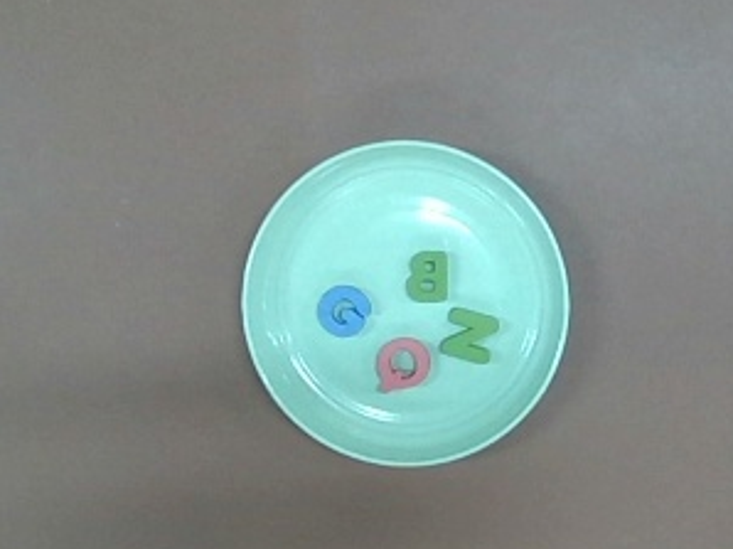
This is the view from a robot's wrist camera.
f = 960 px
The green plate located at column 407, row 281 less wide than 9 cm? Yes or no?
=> no
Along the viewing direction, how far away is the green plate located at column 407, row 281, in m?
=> 0.596 m
